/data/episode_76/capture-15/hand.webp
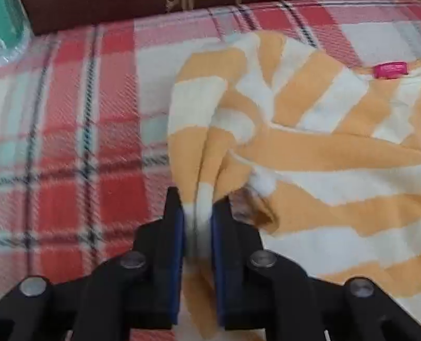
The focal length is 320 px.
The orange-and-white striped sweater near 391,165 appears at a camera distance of 19.9 cm.
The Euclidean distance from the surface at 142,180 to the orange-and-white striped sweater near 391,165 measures 17.2 cm.
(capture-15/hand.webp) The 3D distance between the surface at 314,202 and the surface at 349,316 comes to 13.6 cm.
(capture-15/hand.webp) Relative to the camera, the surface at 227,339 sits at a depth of 12.9 cm.
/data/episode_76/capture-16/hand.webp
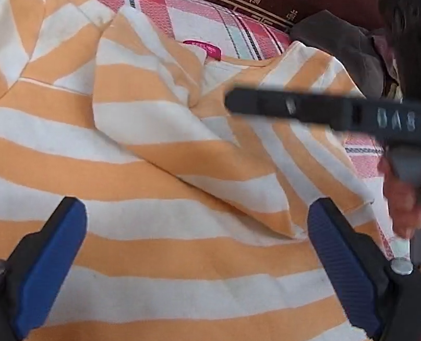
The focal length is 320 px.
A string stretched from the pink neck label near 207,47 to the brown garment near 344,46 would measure 20.8 cm.
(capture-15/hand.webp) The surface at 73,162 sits 21.8 cm from the camera.
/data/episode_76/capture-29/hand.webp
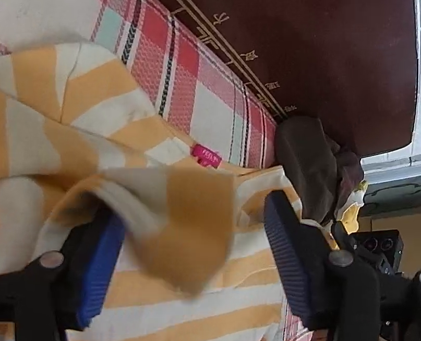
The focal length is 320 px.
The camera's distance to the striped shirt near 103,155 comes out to 15.6 cm.
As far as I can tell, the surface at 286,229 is 10.5 cm from the camera.
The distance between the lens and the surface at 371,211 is 134.2 cm.
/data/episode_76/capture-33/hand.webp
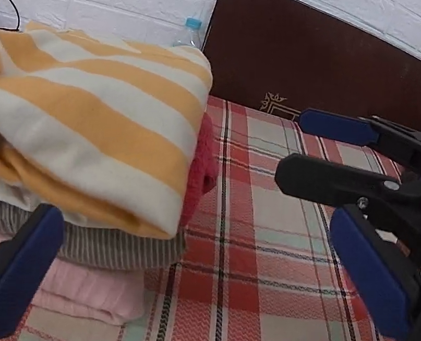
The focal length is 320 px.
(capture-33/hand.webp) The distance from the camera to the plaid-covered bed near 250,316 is 29.5 cm.
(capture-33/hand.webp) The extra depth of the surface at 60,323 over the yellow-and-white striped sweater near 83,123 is 7.6 cm.
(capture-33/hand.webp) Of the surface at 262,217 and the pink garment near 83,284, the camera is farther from the surface at 262,217.
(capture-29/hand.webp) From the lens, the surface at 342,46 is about 32.9 cm away.
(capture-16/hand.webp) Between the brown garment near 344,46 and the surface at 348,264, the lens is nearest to the surface at 348,264.
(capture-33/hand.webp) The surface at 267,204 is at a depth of 43.4 cm.
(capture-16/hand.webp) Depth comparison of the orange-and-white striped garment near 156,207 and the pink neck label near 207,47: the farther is the pink neck label.
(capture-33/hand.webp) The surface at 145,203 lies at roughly 16.0 cm from the camera.
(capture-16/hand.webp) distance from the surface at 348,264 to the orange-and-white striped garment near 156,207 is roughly 11.1 cm
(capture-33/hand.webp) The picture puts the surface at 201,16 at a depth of 56.3 cm.
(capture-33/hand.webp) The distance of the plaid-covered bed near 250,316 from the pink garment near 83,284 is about 16.4 cm.
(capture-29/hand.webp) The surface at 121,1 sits 21.1 cm from the camera.
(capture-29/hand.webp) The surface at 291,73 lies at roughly 38.1 cm from the camera.
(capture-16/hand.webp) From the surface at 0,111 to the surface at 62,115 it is 3.8 cm.
